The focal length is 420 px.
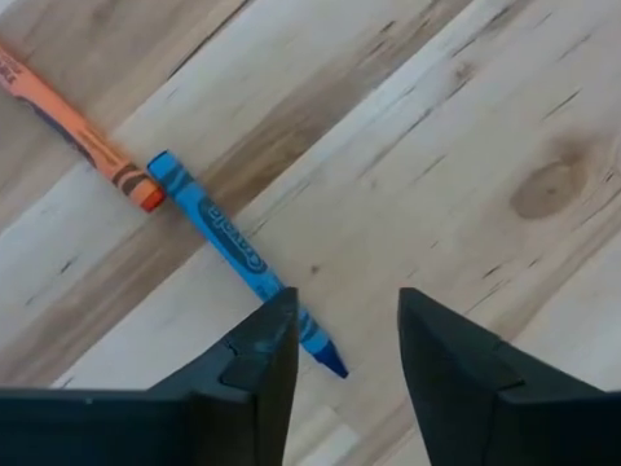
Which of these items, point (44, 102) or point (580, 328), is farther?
point (580, 328)

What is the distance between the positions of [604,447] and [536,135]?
123 mm

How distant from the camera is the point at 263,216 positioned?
0.135 m

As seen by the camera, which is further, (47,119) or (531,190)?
(531,190)

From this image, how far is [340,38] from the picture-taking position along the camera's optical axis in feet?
0.427

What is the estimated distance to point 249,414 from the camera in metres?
0.053

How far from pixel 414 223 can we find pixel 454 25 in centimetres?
6.4

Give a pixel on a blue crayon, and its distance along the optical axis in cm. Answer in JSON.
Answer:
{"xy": [237, 255], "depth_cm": 12.8}

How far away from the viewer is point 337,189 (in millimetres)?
136

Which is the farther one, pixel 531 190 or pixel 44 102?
pixel 531 190

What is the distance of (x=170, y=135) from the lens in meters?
0.129

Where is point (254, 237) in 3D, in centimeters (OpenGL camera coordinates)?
(-1.8, -0.1, -13.5)

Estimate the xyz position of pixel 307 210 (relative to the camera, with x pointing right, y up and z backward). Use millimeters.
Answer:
(-1, 7, -136)

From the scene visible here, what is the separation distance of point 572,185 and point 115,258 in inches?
6.08

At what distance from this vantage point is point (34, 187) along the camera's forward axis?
127 millimetres

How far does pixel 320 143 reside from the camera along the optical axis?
13.4 cm

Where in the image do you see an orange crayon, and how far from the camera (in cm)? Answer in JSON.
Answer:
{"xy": [44, 101], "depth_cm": 12.0}

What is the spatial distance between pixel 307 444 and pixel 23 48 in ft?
0.505

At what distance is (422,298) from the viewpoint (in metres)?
0.096
